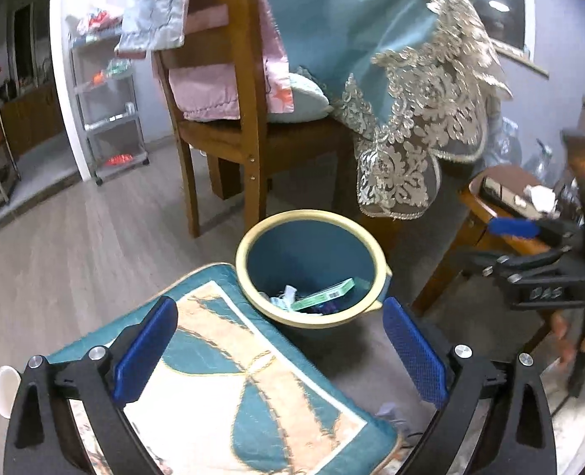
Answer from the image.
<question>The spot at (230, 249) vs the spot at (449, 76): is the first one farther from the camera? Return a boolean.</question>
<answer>True</answer>
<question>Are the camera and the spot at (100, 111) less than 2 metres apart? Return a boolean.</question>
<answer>True</answer>
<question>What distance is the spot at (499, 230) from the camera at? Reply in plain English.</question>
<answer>Somewhere near 0.203 metres.</answer>
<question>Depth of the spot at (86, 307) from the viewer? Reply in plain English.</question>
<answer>The depth is 0.581 metres.</answer>
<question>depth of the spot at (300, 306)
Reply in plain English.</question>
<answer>0.550 metres or so.</answer>
